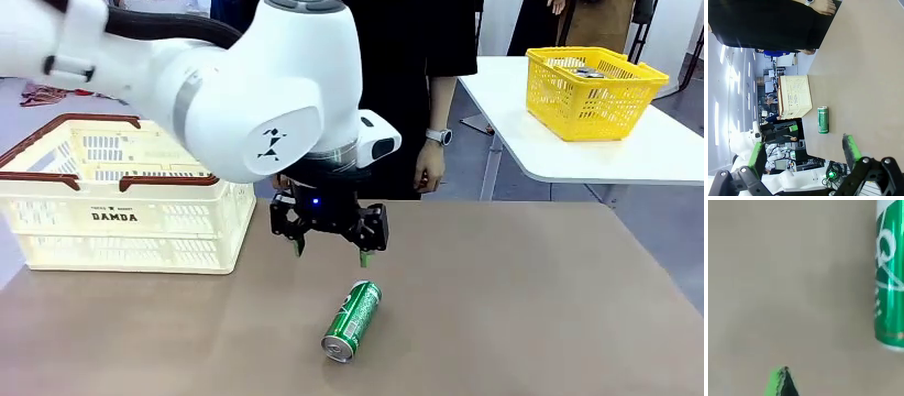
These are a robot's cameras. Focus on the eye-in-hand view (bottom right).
Query: I'm wondering how far the surface at (860, 233) is from the surface at (897, 354). Answer in meters.
Result: A string stretched from the surface at (897, 354) to the surface at (860, 233) would measure 0.105 m.
Query: Please determine how far apart the surface at (894, 253) and the surface at (799, 208) are. Answer in meters.
Result: As the crow flies, the surface at (894, 253) to the surface at (799, 208) is 0.079 m.
Query: The surface at (760, 376) vs the surface at (890, 335): is the first one nearer the camera?
Result: nope
Query: Please tell me the depth of the surface at (894, 253) as seen from the camera. Answer in meters.
Result: Looking through the camera, the surface at (894, 253) is about 0.219 m away.
Query: From the camera, how far is the surface at (860, 233), in meters?
Result: The distance from the camera to the surface at (860, 233) is 0.256 m.
Query: How far does the surface at (890, 335) sit from the surface at (872, 303), in meters?
Result: From the surface at (872, 303) to the surface at (890, 335) it is 0.038 m.
Query: Report the depth value at the surface at (799, 208). Answer in meters.
Result: The surface at (799, 208) sits 0.252 m from the camera.
Query: Is the camera more than 0.6 m away from the surface at (872, 303)?
Result: nope
